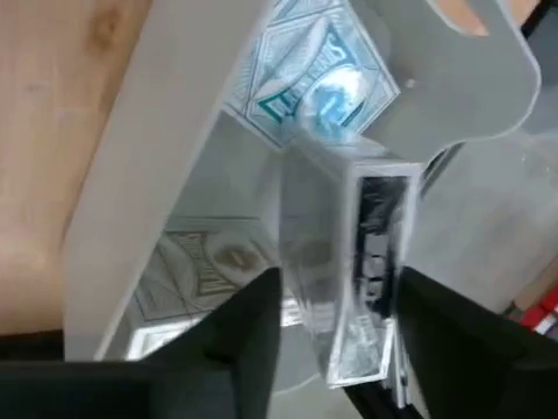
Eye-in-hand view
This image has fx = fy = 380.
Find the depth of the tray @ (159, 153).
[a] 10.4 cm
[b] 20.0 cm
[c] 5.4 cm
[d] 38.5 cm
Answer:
[a]
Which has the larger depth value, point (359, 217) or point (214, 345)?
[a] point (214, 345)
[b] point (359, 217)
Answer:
[b]
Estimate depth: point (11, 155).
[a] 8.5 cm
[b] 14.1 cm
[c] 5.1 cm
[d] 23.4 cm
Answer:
[b]
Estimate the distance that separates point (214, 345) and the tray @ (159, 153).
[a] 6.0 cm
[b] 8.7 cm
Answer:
[a]
